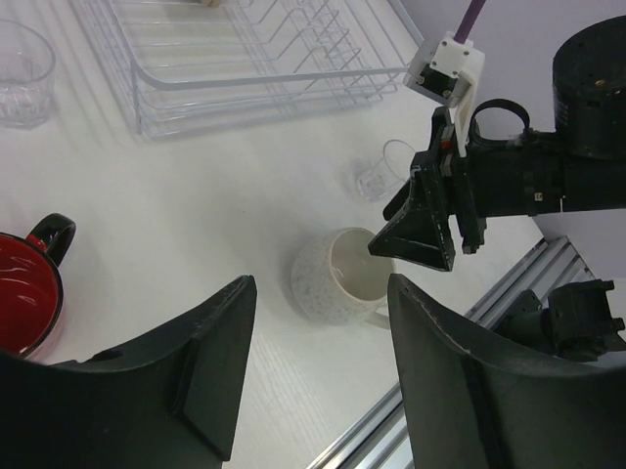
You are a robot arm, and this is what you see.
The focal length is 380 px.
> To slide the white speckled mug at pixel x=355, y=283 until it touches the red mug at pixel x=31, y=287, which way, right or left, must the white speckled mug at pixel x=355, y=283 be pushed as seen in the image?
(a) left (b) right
a
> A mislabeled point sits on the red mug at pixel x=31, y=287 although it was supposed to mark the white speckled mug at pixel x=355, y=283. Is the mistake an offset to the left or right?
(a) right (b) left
b
